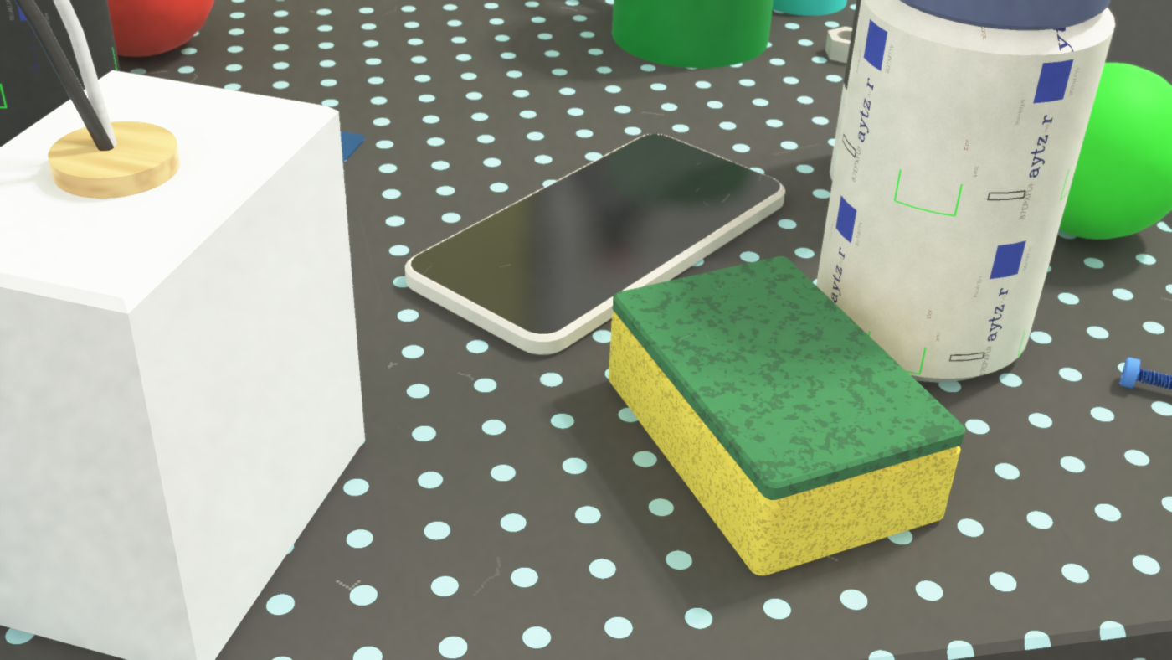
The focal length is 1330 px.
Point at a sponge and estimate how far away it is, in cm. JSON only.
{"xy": [781, 412], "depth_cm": 36.0}
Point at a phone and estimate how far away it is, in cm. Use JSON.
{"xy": [592, 241], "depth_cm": 47.9}
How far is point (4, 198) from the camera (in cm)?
28.9
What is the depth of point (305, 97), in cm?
58.7
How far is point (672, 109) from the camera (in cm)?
59.0
